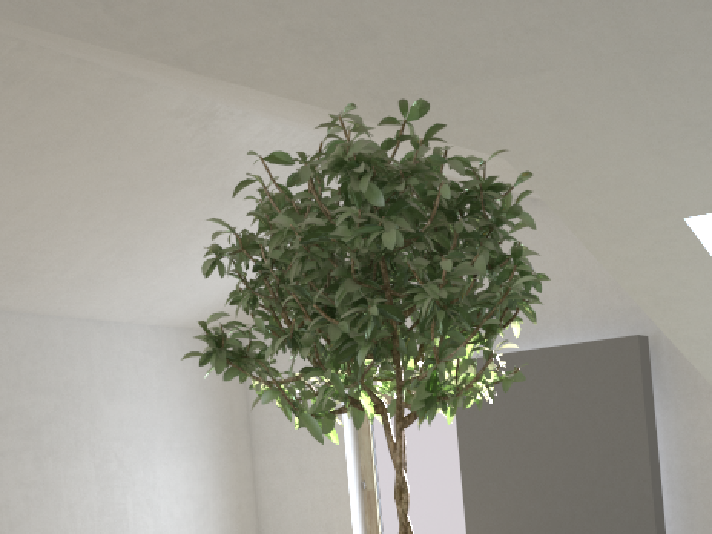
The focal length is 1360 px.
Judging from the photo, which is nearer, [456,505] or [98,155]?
[98,155]

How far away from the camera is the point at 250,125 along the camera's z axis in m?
9.20

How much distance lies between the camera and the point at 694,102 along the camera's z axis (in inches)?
239

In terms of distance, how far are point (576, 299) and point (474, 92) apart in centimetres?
446

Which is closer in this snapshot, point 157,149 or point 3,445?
point 157,149

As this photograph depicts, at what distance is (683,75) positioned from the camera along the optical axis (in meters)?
5.93

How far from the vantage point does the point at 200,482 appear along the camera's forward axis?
454 inches

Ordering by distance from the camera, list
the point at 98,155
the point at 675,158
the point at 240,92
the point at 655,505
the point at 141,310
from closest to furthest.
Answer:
the point at 675,158
the point at 240,92
the point at 98,155
the point at 655,505
the point at 141,310

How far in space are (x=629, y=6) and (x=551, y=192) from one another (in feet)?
4.85

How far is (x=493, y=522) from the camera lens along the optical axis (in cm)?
1036

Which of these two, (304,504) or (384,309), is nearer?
(384,309)

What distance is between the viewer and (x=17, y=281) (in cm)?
995

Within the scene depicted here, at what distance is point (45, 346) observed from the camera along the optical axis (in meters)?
10.5

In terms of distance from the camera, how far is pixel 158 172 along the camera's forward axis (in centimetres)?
932

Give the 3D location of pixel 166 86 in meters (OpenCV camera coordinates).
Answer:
(-1.06, -1.01, 8.47)

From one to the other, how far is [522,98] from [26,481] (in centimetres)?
541

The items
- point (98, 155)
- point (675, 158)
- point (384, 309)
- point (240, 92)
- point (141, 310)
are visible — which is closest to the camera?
point (384, 309)

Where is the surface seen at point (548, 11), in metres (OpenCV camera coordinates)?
(0.79, -1.03, 5.73)

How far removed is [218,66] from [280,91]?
0.29 metres

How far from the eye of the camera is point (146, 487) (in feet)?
36.2

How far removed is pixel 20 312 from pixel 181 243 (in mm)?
1235

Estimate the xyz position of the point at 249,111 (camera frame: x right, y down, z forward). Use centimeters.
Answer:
(-62, -92, 882)

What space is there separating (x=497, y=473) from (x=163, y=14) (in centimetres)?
525
